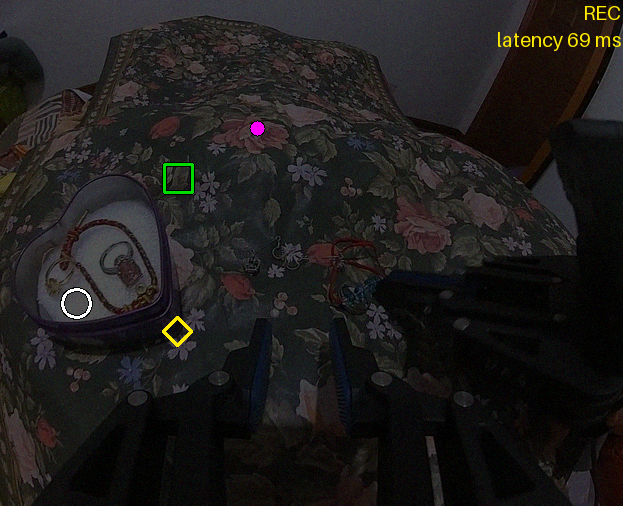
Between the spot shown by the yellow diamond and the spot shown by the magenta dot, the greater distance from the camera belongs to the spot shown by the magenta dot.
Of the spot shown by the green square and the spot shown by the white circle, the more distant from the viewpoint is the spot shown by the green square.
